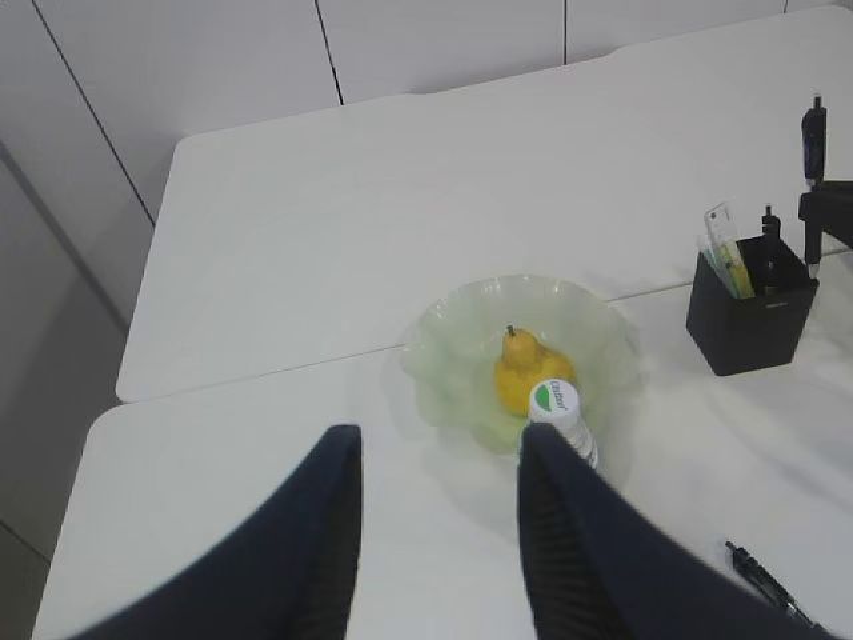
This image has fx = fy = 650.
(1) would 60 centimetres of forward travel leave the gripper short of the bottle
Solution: no
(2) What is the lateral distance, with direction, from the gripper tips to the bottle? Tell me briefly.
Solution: Best guess: 7.6 centimetres right.
